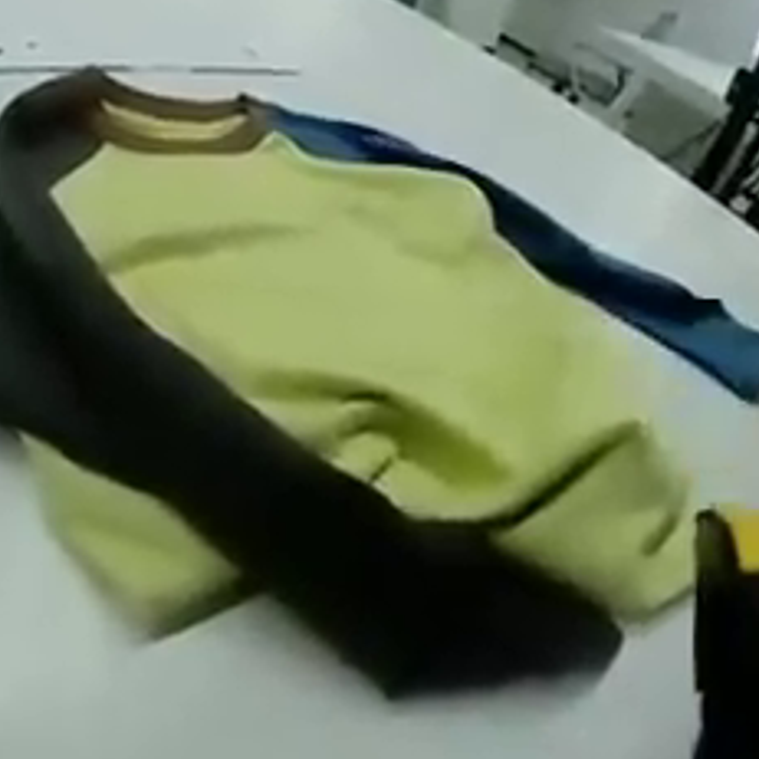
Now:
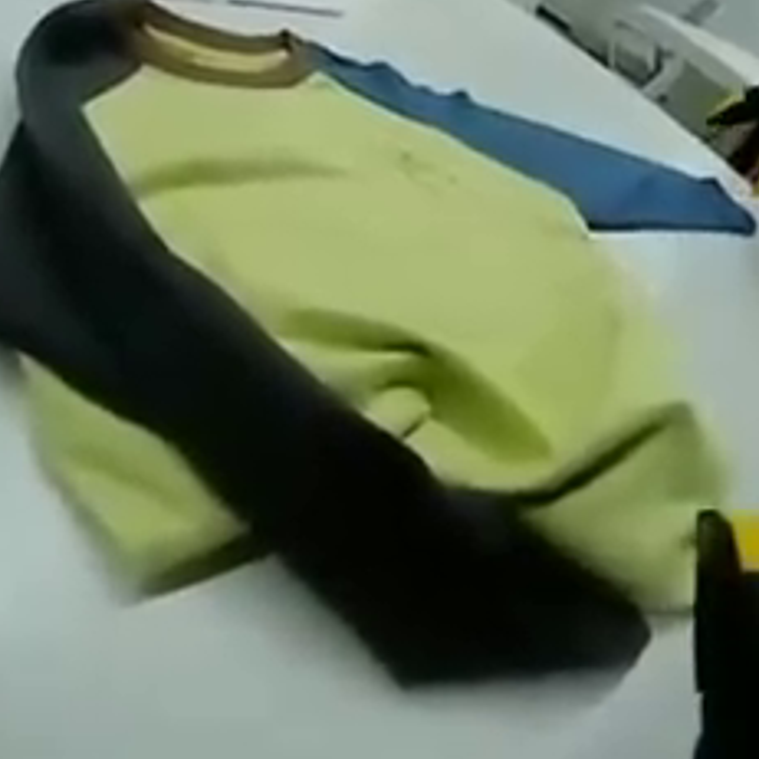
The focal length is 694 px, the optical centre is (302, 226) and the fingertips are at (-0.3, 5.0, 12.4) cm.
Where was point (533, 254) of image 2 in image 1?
[487, 294]
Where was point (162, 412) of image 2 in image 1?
[152, 474]
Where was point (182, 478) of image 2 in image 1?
[177, 532]
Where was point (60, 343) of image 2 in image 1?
[54, 418]
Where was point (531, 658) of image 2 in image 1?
[510, 666]
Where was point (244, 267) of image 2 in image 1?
[213, 334]
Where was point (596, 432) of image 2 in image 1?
[552, 455]
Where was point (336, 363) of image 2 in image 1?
[304, 416]
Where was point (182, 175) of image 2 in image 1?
[151, 249]
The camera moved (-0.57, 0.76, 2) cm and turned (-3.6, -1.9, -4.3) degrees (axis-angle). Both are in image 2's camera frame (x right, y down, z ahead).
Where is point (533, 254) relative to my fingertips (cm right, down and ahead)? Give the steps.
Match in image 1: (487, 294)
Lens distortion: too large to triangulate
Depth by eye ≈ 32.5 cm
Right of the camera ≈ 11.3 cm
Down from the camera ≈ 1.4 cm
From the fingertips = (right, down, depth) - fingertips = (11.3, 1.4, 32.5) - (-0.3, 5.0, 12.4) = (11.6, -3.6, 20.1) cm
Between the fingers? no
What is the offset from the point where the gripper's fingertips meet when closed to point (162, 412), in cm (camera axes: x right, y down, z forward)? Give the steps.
Match in image 1: (152, 474)
Lens distortion: too large to triangulate
Depth by eye ≈ 17.5 cm
Right of the camera ≈ -3.7 cm
Down from the camera ≈ 4.9 cm
From the fingertips = (right, down, depth) - fingertips = (-3.7, 4.9, 17.5) - (-0.3, 5.0, 12.4) = (-3.4, -0.1, 5.1) cm
Between the fingers? no
